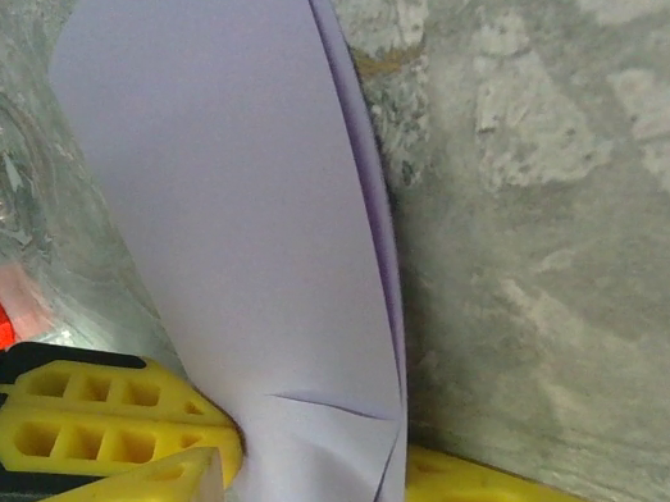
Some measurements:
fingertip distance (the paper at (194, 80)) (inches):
3.0
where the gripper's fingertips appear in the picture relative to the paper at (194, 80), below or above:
below
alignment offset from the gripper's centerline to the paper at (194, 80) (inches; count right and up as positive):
[-0.8, 2.6]
